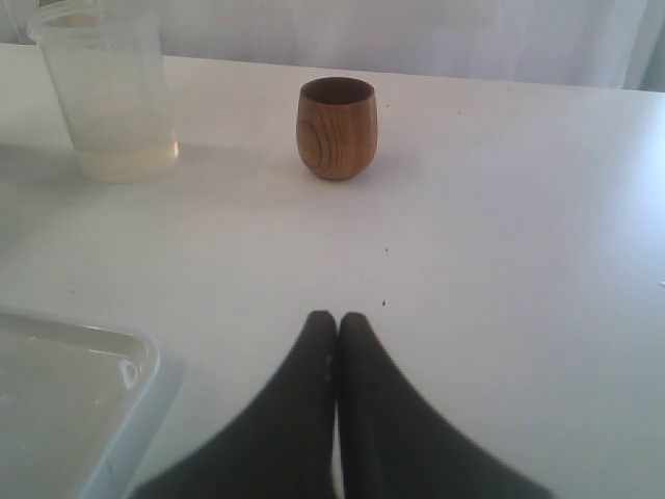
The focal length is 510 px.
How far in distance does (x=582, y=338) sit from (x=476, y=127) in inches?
12.77

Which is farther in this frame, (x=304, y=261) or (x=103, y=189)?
(x=103, y=189)

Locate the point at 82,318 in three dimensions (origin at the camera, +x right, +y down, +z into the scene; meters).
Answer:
(-0.174, 0.063, 0.362)

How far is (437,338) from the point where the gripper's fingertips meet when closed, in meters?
0.235

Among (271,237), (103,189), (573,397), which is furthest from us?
(103,189)

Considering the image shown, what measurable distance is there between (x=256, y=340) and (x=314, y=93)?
269 millimetres

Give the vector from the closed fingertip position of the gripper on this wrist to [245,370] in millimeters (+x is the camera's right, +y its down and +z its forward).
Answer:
(-55, 55, 202)

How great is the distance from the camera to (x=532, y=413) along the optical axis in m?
0.296

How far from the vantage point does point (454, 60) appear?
2.541 feet

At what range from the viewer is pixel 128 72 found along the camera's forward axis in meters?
0.462

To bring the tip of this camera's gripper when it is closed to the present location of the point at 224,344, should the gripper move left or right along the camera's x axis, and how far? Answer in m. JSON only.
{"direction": "left", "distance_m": 0.072}

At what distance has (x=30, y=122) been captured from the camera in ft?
2.026

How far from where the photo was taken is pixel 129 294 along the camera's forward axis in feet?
1.254

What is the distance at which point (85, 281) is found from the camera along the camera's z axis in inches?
15.57

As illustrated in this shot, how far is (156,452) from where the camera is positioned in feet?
0.925

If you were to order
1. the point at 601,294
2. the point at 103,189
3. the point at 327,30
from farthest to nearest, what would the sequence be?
the point at 327,30 → the point at 103,189 → the point at 601,294

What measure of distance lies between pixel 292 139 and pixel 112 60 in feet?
0.672

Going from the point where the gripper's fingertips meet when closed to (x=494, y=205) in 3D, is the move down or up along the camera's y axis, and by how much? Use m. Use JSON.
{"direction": "up", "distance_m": 0.055}

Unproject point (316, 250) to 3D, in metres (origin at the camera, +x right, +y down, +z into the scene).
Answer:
(-0.012, 0.017, 0.422)

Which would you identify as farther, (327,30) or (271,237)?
(327,30)

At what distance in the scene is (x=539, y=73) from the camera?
763mm

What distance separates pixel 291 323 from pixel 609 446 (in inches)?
7.87

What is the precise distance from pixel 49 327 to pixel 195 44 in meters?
0.625

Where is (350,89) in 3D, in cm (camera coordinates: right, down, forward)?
(2.0, -13.9, 51.3)

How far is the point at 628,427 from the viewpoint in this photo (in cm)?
28.9

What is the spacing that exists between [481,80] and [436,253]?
0.426 metres
